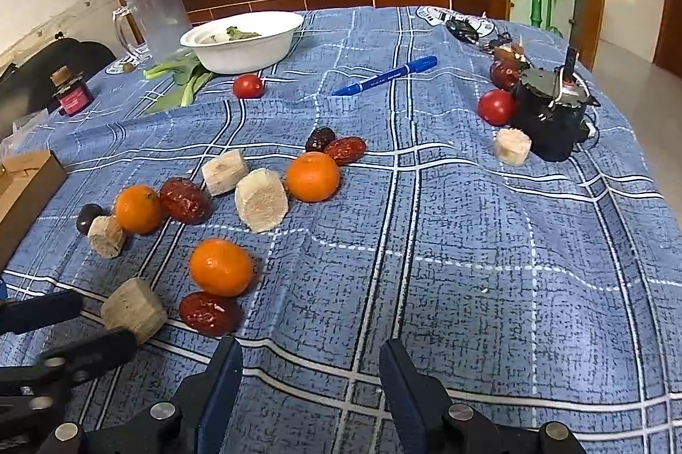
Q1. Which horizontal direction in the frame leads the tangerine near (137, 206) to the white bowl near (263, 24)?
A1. right

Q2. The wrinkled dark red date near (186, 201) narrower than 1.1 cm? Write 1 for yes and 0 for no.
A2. 0

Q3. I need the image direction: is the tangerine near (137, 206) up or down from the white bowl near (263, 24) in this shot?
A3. down

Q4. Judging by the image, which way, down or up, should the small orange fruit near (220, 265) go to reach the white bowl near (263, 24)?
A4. up

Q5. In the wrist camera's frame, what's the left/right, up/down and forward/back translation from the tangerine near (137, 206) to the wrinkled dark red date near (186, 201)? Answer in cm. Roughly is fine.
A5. 4 cm to the right, 0 cm up and 0 cm forward

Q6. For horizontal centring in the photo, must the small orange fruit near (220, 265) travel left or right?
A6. right

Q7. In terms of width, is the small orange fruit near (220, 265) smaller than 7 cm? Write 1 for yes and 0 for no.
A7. 1

